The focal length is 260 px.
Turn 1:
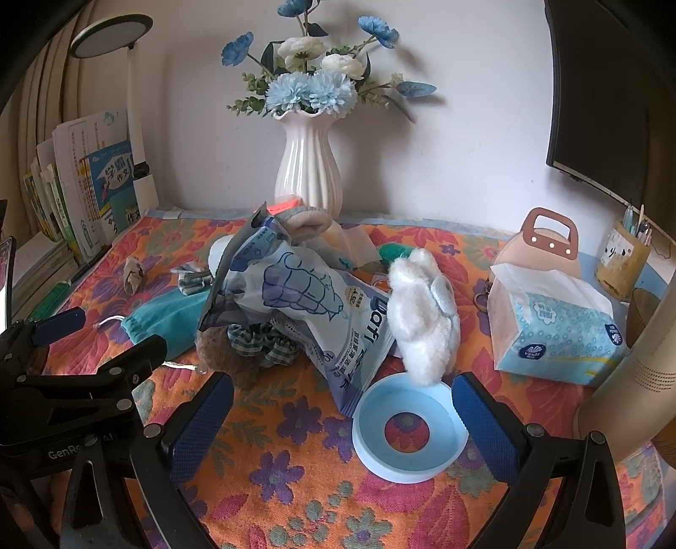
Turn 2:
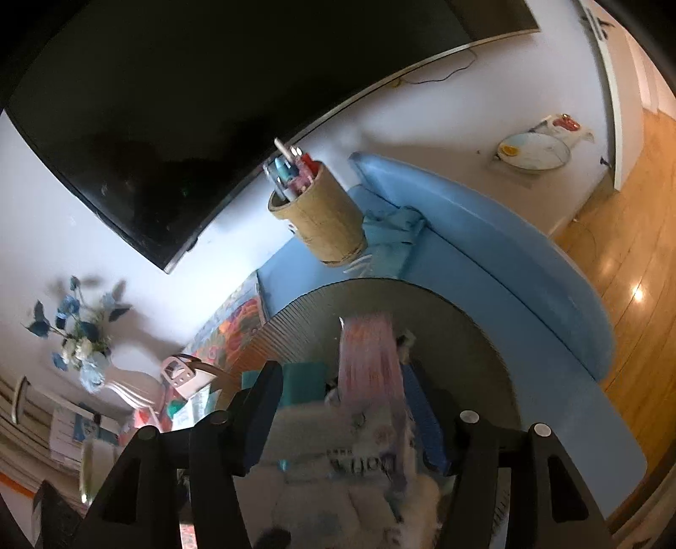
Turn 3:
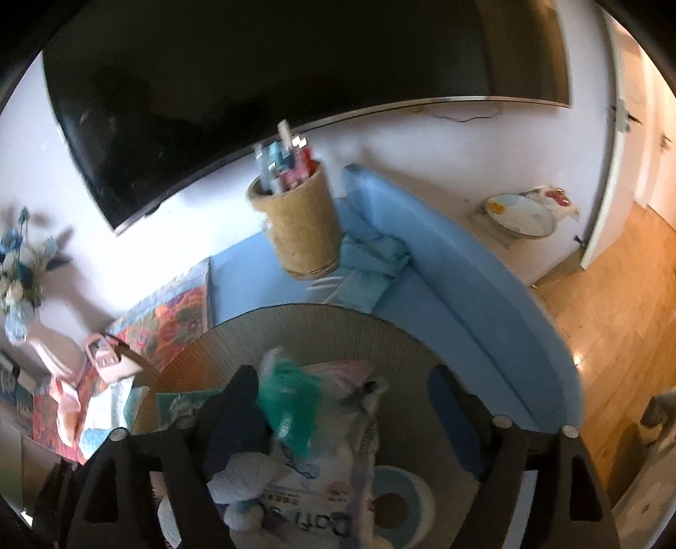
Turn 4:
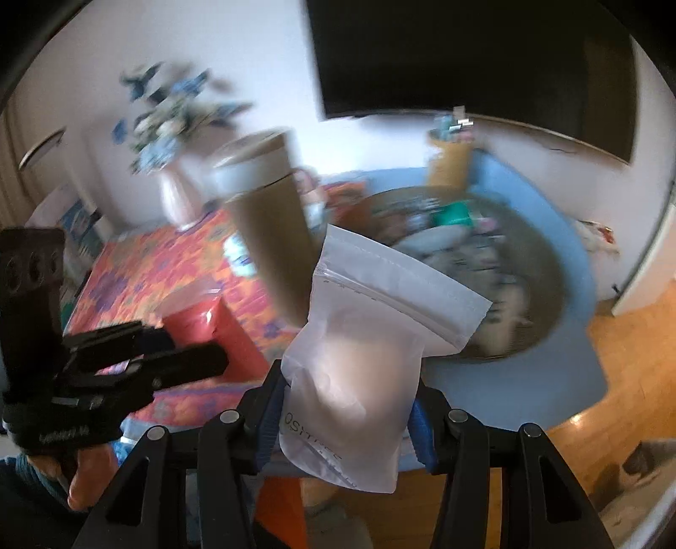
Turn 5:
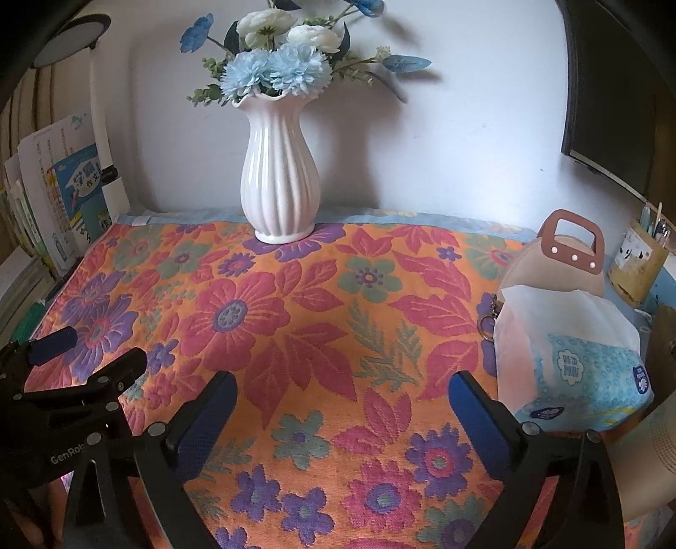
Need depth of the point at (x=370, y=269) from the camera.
About 24.9cm.
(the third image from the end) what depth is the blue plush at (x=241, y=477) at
About 11.1cm.
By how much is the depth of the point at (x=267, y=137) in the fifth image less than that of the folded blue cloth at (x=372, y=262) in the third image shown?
6.2cm.
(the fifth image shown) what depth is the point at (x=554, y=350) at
About 10.0cm.
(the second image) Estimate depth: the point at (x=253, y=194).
About 41.7cm.
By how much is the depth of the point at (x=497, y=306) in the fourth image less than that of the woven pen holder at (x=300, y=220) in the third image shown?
5.4cm.
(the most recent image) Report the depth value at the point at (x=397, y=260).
About 25.9cm.
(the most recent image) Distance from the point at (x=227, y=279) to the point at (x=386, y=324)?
About 15.8cm.
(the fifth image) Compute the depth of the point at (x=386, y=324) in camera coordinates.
About 19.7cm.
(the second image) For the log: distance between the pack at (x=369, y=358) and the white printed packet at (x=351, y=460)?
About 7.3cm.
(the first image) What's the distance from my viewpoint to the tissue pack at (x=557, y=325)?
About 13.1cm.
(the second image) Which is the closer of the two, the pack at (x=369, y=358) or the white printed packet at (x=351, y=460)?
The white printed packet.
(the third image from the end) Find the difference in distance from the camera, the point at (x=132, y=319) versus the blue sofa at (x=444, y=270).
About 13.8cm.
